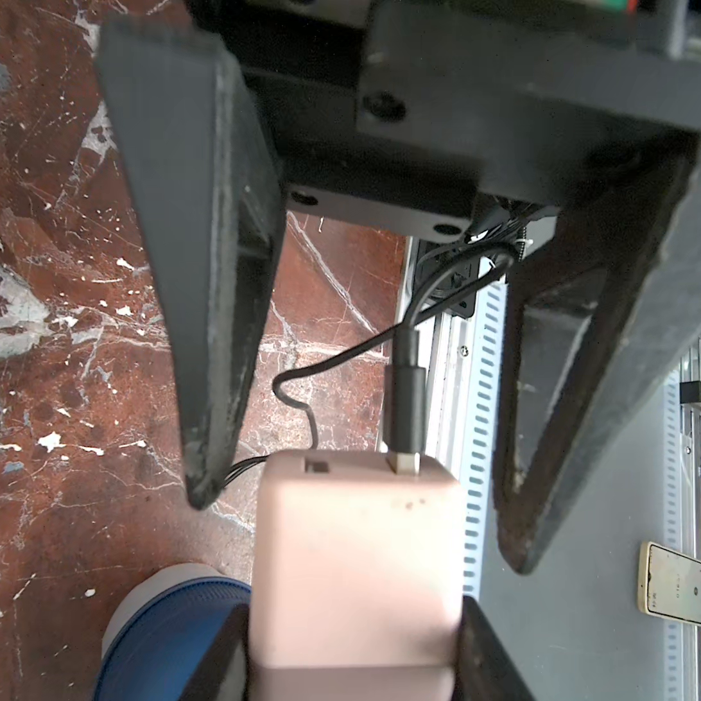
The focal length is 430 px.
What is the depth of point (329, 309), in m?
0.347
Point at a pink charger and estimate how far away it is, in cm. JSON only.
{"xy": [359, 538], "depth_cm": 8.0}
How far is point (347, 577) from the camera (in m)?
0.080
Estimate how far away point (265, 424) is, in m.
0.308
